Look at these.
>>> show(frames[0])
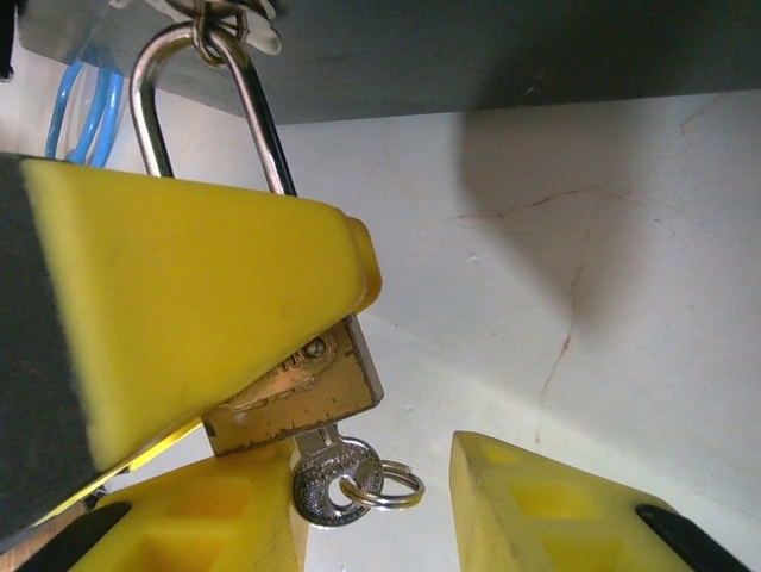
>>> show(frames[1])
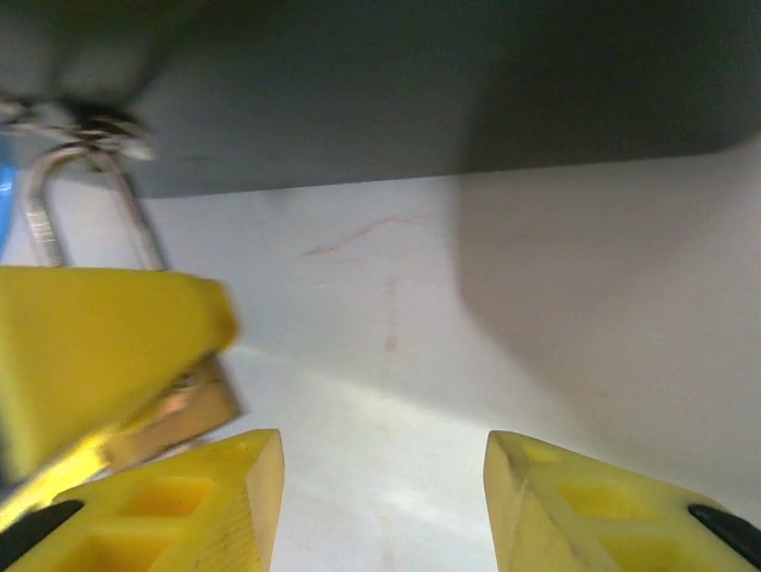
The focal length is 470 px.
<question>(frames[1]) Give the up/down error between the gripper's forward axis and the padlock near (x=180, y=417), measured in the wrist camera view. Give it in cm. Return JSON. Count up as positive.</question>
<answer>{"up_cm": 0.7}</answer>
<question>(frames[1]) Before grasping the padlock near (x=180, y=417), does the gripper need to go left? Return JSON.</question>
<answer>{"result": true}</answer>
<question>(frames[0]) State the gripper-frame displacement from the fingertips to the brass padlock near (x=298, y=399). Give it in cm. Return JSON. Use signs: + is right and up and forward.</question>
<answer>{"right_cm": -1.3, "up_cm": 2.4, "forward_cm": -1.2}</answer>
